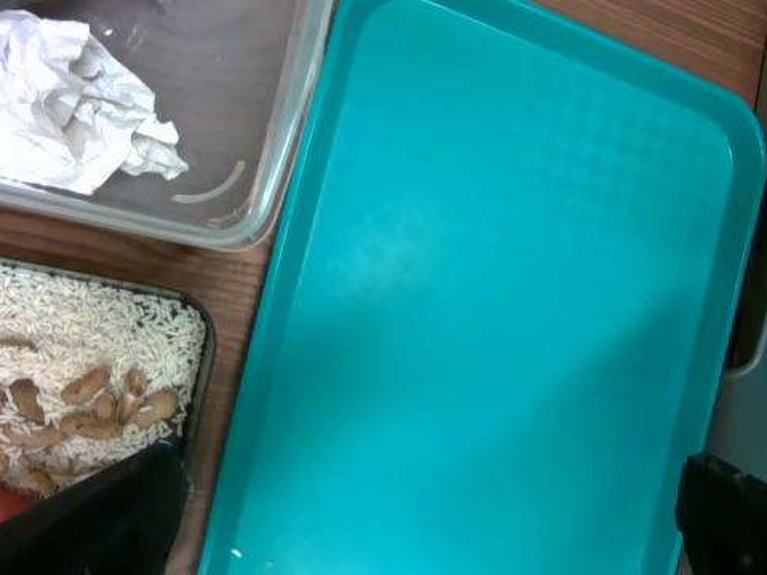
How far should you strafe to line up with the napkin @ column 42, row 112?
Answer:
left 16.0 centimetres
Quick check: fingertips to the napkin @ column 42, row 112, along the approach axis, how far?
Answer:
15.0 centimetres
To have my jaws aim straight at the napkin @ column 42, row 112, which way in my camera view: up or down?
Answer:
up
